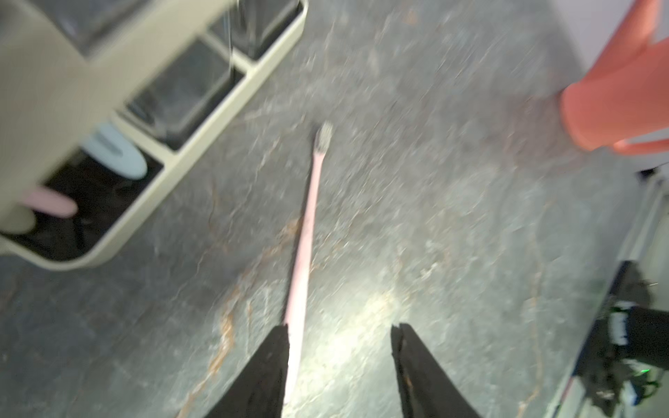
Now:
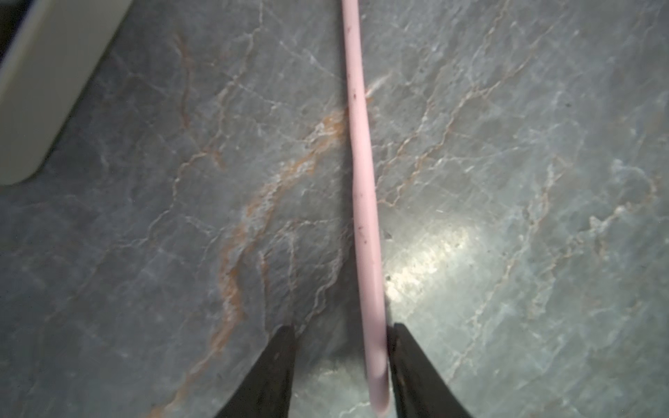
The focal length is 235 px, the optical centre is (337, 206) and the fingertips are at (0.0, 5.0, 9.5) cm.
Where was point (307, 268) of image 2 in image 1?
[276, 309]
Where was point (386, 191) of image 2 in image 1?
[319, 261]
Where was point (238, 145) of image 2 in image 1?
[239, 239]
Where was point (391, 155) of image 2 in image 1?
[321, 242]
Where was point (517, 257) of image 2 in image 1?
[389, 293]
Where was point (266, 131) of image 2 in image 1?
[255, 231]
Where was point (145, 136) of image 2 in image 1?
[184, 235]
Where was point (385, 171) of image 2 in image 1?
[319, 250]
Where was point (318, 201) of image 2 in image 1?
[282, 268]
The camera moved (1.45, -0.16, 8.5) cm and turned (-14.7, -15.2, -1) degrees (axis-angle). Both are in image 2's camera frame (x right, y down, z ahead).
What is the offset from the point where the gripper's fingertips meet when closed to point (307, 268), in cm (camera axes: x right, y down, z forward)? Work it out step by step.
In image 1: (276, 309)
Lens distortion: small
Without the rotation = (276, 309) rotated by (14.7, 15.2, 1) degrees = (341, 240)
Parallax in x = 341 − 307 = 34 px
Pixels from centre = 341 − 337 = 4 px
Depth = (focal length × move right − pixels from centre × move ahead) ÷ parallax = (235 × 1.45 − 4 × 8.5) ÷ 34 = (340.75 − 34) ÷ 34 = 306.75 ÷ 34 = 9.0 cm
Right of the camera = (x − centre x) × depth ÷ focal length = (307 − 337) × 9.0 ÷ 235 = -1.1 cm
Down from the camera = (y − centre y) × depth ÷ focal length = (268 − 206) × 9.0 ÷ 235 = 2.4 cm
Offset = (right, down, depth) − fingertips = (-1.1, 2.4, 9.0) − (0.0, 5.0, 9.5) = (-1.1, -2.6, -0.5) cm
Between the fingers? no
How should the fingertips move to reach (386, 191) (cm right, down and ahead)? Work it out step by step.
In image 1: (319, 261)
Lens distortion: small
Without the rotation = (319, 261) rotated by (14.7, 15.2, 1) degrees = (381, 200)
Parallax in y = 200 − 191 = 9 px, too small to triangulate
Depth by eye ≈ 9.5 cm
Right of the camera = (x − centre x) × depth ÷ focal length = (386 − 337) × 9.5 ÷ 235 = 2.0 cm
Down from the camera = (y − centre y) × depth ÷ focal length = (191 − 206) × 9.5 ÷ 235 = -0.6 cm
Offset = (right, down, depth) − fingertips = (2.0, -0.6, 9.5) − (0.0, 5.0, 9.5) = (2.0, -5.6, 0.0) cm
Between the fingers? no
